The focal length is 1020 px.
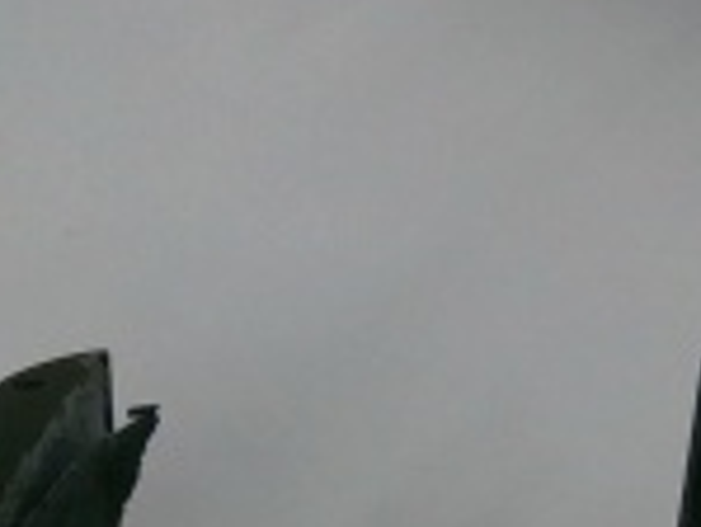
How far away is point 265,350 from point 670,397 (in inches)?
3.43

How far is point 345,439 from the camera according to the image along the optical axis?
204 mm

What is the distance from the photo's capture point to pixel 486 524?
195 millimetres

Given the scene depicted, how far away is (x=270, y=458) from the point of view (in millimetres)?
200

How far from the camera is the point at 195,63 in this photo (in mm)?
275

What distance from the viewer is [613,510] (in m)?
0.200

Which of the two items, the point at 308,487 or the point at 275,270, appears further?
the point at 275,270

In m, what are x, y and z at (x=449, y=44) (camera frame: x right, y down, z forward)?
(0.027, -0.060, 0.290)

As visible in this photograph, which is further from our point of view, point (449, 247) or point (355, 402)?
point (449, 247)

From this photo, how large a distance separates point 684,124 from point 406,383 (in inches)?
4.58

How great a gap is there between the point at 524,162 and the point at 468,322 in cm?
5.5

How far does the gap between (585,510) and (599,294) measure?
57 millimetres

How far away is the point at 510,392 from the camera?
0.216 meters

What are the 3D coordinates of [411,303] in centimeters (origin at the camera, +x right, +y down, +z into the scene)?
(1.4, 0.9, 22.9)

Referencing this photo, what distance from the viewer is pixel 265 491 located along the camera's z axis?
195 mm

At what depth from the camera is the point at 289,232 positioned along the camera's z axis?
0.786ft

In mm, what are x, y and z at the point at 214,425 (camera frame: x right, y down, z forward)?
(-28, 33, 203)

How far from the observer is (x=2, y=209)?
236 mm

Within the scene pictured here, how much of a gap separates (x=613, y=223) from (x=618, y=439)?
6.2 cm

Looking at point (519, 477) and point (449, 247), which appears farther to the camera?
point (449, 247)

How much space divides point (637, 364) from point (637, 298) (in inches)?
0.74
